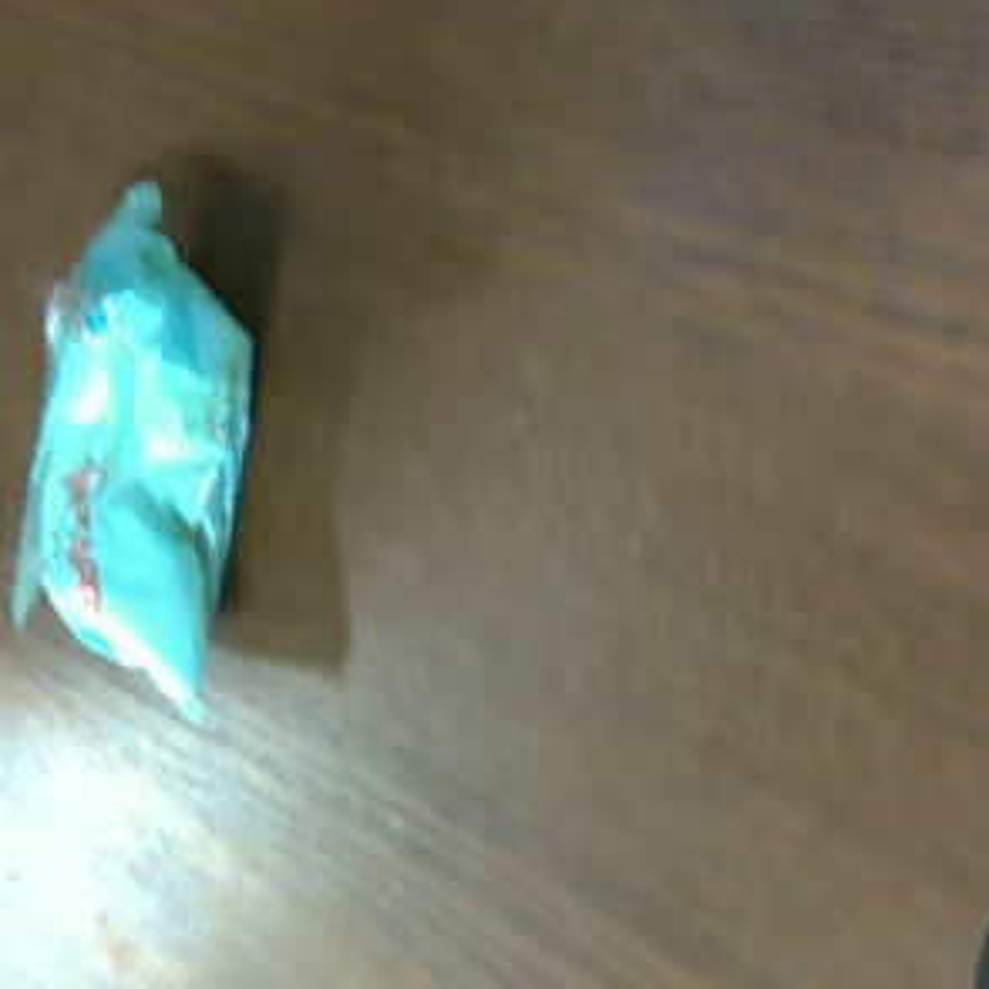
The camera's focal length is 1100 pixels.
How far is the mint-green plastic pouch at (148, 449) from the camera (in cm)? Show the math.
Physical size: about 4.9 cm
Endpoints: (39, 436), (240, 460)
Apparent size = sqrt((240 - 39)^2 + (460 - 436)^2) = 202 px
Depth = focal length * physical size / apparent size = 1100 * 4.9 / 202 = 26.7 cm
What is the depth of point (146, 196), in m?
0.29
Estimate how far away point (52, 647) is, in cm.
34.7
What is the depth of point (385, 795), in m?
0.28
